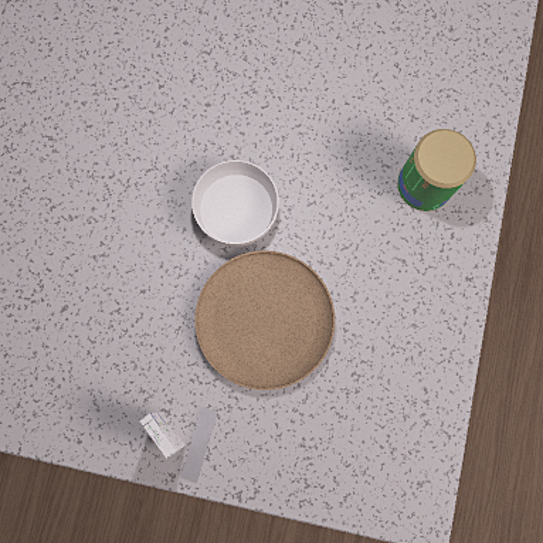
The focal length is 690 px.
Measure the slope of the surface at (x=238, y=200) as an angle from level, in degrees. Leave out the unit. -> 0
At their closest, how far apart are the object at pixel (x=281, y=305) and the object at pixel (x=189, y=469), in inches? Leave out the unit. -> 1.7
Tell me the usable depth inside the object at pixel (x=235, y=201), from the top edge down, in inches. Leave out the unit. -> 1.4
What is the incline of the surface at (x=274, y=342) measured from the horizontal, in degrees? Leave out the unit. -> 0
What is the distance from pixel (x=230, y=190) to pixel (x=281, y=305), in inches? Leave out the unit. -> 6.5
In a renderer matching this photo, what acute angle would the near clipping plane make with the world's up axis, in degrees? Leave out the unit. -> 79
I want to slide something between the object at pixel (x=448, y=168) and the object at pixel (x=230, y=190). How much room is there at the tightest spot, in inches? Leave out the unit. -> 6.4
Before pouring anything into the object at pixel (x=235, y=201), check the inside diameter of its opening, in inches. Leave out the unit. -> 4.2
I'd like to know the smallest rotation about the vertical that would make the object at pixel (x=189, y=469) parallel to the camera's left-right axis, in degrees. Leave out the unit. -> 74
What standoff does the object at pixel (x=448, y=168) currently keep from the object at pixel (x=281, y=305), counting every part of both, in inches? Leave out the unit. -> 6.1
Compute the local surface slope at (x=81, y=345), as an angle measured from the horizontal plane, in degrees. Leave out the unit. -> 0
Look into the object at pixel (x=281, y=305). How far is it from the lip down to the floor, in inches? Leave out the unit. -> 0.5
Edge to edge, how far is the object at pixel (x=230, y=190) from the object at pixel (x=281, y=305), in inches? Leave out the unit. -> 0.4
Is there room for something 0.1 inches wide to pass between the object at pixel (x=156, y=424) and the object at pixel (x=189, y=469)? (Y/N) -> Y.
